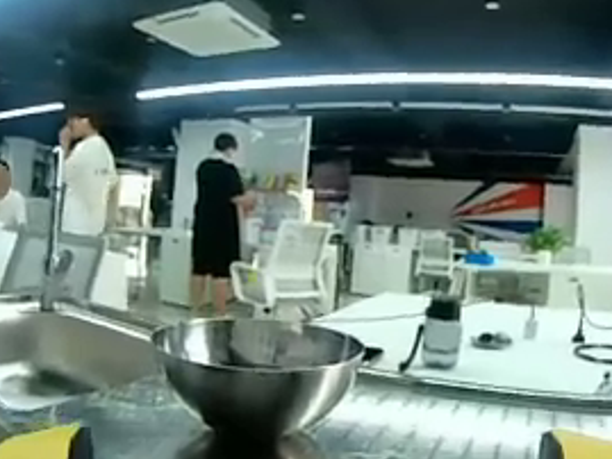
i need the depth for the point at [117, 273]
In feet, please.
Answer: 7.7 feet
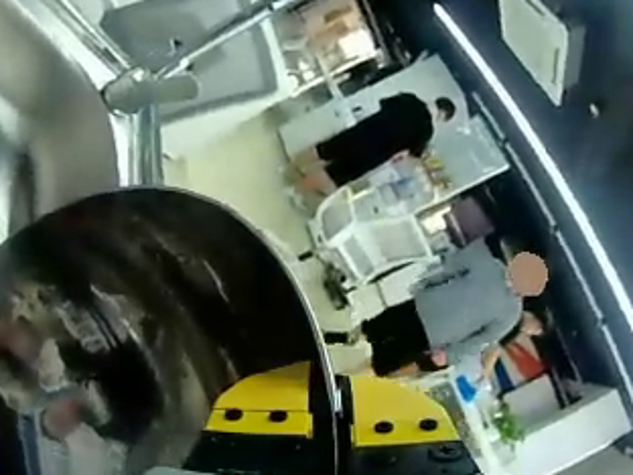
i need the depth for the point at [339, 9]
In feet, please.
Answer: 15.8 feet
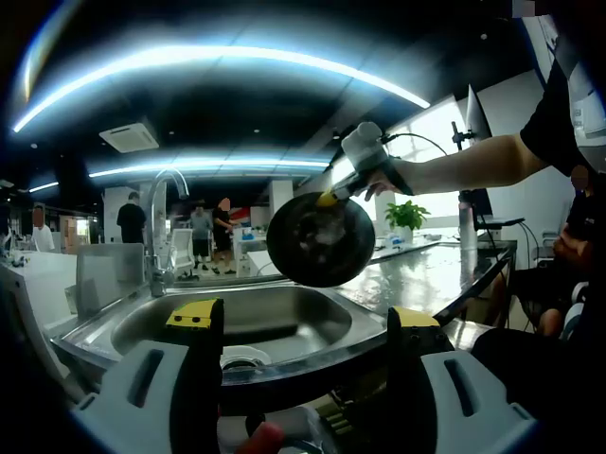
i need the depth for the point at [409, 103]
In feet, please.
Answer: 8.6 feet
